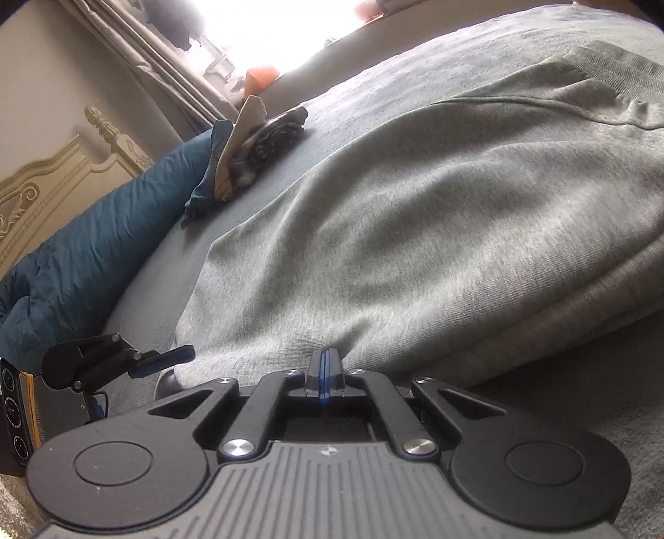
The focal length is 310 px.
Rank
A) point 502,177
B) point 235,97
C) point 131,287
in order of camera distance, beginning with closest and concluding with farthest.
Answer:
1. point 502,177
2. point 131,287
3. point 235,97

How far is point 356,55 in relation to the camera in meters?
1.237

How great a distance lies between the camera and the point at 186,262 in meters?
0.488

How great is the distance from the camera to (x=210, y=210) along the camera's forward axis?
59.1 centimetres

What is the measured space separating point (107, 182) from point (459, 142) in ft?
5.253

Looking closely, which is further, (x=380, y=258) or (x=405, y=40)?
(x=405, y=40)

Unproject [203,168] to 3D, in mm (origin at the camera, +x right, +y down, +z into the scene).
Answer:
(-413, -384, 917)

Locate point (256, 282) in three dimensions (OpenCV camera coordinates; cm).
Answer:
(-5.9, -0.1, 24.8)

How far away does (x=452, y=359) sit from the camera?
0.385 ft

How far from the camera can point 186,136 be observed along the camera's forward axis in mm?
1535

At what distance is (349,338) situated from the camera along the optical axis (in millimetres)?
160

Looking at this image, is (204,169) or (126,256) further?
(204,169)

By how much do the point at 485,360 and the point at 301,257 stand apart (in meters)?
0.157

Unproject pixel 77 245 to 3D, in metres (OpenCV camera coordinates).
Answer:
(-0.746, -0.117, 0.692)

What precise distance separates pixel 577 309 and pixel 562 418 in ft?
0.136

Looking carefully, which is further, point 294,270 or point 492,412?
point 294,270

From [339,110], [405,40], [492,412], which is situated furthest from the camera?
[405,40]

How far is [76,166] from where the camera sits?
1045 millimetres

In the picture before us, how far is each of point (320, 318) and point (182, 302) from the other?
272 millimetres

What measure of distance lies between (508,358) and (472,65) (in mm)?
449

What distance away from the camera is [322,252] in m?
0.221

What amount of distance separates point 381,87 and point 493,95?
39.1cm

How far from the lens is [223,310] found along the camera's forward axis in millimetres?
262
